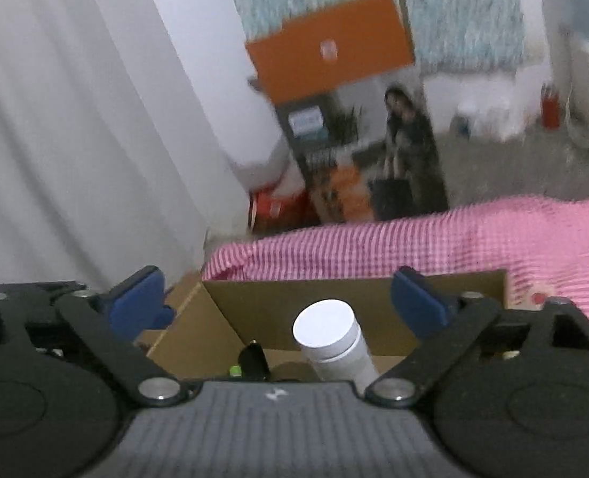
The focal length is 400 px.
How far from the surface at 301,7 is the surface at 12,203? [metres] The distance is about 1.45 m.
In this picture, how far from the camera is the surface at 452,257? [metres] Somewhere near 0.48 m.
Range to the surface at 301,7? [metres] Estimated at 1.58 m.
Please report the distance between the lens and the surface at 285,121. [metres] Maybe 1.19 m.
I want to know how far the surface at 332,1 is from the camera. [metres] The camera is 1.53 m from the surface at 332,1.
